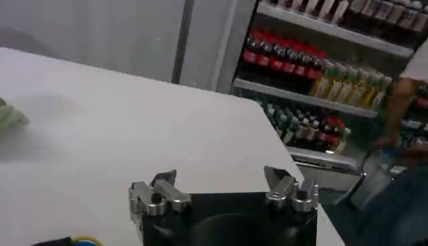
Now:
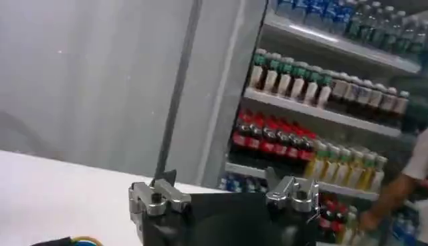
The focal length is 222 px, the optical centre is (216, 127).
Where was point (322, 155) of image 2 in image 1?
[329, 74]
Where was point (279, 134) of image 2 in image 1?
[288, 52]
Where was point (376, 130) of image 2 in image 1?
[388, 50]
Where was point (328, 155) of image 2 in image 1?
[334, 74]
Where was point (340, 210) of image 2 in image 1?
[338, 126]
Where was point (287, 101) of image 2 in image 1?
[301, 17]
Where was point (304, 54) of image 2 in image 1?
out of view
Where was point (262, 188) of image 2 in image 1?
[269, 106]
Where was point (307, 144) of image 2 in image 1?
[316, 63]
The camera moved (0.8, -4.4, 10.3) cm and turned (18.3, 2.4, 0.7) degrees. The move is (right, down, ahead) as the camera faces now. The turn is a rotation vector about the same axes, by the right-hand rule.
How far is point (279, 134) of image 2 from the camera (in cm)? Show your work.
Match in image 1: (288, 52)
Lens distortion: small
With the camera's turn undone = (288, 52) rotated by (-18.3, -2.4, -0.7) degrees = (274, 125)
Shift in y = 125 - 134 = -9 px, too small to triangulate
Depth by eye ≈ 107.5 cm
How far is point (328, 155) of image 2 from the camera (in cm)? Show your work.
Match in image 1: (334, 74)
Lens distortion: small
With the camera's turn undone = (334, 74) rotated by (-18.3, -2.4, -0.7) degrees = (319, 145)
Shift in y = 145 - 155 = -10 px
Pixels from centre = 145 - 127 = 18 px
Depth = (focal length · move down - pixels from centre · move ahead) / shift = (222 · (-4.4) - 18 · 10.3) / (-10) = (-976.8 - 185.4) / (-10) = -1162.2 / (-10) = 116.2 cm
